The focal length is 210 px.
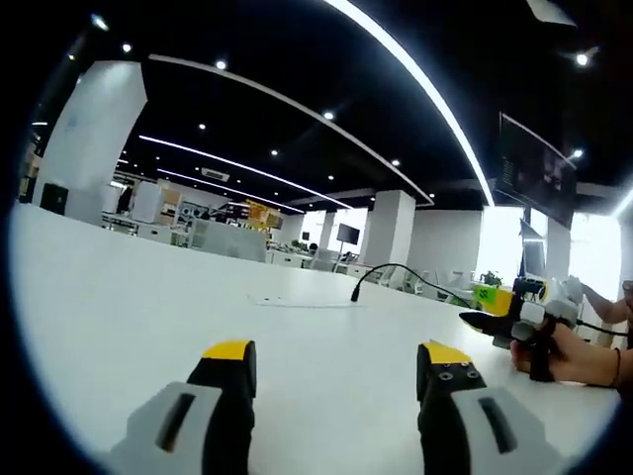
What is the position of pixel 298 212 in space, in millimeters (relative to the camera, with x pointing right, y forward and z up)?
(-1082, 6434, 980)

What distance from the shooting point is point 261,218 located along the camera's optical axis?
2549 millimetres

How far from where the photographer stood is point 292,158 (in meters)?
4.367

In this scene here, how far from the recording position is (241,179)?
546.5 centimetres

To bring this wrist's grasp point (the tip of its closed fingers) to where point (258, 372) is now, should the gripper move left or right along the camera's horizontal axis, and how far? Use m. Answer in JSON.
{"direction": "left", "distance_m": 0.061}

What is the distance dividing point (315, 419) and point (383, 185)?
16.835ft

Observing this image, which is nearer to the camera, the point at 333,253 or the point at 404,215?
the point at 333,253

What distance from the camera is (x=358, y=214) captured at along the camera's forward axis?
19.747ft

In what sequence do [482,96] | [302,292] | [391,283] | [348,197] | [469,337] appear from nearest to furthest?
[469,337]
[302,292]
[482,96]
[391,283]
[348,197]

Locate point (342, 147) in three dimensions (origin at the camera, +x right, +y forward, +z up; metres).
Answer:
(0.188, 3.630, 1.796)

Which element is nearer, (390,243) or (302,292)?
(302,292)

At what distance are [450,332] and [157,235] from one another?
2309mm

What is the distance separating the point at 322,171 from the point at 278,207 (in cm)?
207.5

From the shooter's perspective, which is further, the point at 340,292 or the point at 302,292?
the point at 340,292

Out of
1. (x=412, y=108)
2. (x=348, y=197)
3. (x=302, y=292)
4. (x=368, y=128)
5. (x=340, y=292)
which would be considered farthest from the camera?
(x=348, y=197)

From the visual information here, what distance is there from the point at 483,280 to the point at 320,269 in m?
2.519

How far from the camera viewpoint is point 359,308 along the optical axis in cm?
46.8

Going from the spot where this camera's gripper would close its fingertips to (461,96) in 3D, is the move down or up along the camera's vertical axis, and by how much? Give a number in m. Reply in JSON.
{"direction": "up", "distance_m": 1.813}

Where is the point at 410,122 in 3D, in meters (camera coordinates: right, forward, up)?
(1.130, 2.488, 1.752)

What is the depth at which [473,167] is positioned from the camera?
8.207 ft

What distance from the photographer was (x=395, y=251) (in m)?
4.279

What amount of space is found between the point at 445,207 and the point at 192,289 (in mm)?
5717

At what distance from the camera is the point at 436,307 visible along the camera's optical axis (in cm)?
64.2

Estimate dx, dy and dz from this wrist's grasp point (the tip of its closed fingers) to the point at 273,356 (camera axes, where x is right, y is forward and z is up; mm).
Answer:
(-56, 54, -62)

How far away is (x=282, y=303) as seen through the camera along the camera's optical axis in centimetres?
37.0

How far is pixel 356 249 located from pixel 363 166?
2.479 m

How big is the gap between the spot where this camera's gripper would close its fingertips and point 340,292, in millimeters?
508
